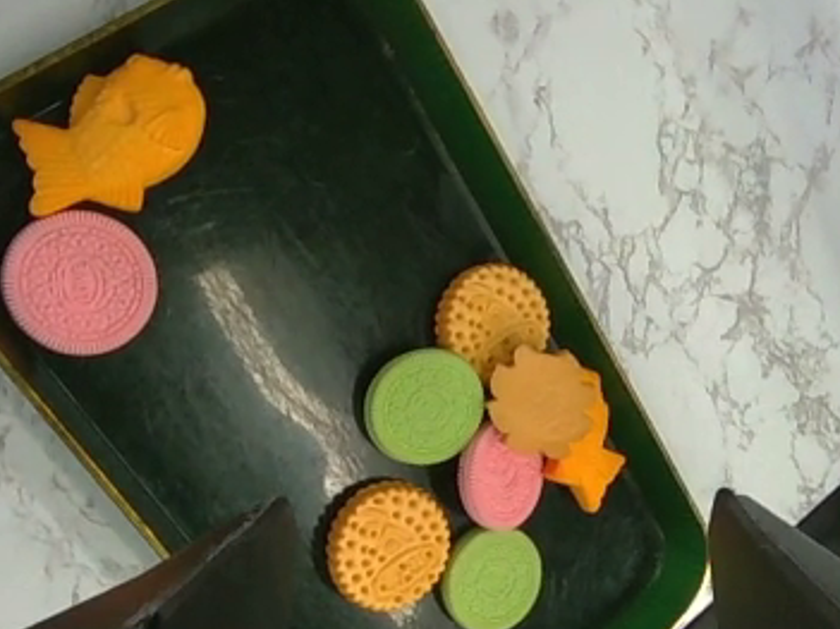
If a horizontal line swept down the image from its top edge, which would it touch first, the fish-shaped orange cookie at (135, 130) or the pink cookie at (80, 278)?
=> the fish-shaped orange cookie
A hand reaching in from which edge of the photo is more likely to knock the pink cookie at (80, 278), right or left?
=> left
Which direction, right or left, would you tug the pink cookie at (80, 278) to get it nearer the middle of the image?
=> right
